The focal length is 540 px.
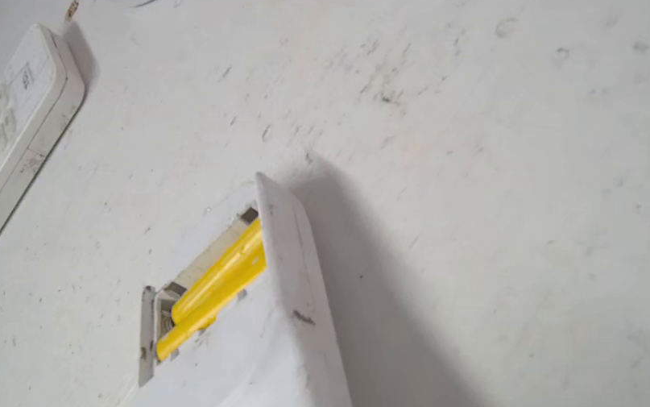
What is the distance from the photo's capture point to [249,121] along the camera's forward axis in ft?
0.572

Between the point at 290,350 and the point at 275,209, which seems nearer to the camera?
the point at 290,350

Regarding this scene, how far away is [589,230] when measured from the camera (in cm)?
10.6

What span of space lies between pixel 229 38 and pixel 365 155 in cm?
8.1

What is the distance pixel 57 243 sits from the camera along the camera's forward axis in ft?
0.731

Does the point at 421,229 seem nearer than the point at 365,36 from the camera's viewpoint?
Yes

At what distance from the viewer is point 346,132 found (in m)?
0.149

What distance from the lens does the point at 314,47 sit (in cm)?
16.8

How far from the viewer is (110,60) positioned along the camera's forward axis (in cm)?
24.6

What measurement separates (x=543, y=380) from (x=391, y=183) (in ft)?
0.179

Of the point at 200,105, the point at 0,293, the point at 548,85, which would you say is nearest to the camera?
the point at 548,85

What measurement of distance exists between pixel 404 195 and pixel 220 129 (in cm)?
7.6

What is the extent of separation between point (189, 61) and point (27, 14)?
0.620 feet

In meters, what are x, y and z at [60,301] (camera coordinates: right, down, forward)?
(-0.106, 0.038, 0.206)

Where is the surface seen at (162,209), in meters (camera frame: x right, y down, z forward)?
(-0.056, 0.003, 0.186)

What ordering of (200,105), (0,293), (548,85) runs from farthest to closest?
(0,293) → (200,105) → (548,85)

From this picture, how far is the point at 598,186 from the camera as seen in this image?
10.8cm

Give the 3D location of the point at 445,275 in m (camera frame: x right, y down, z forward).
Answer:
(0.026, 0.015, 0.118)

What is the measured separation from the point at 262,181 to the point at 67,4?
21.7 cm

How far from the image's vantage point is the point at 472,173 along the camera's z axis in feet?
0.406

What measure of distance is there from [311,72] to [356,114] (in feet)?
0.081

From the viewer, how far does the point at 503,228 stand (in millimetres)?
115
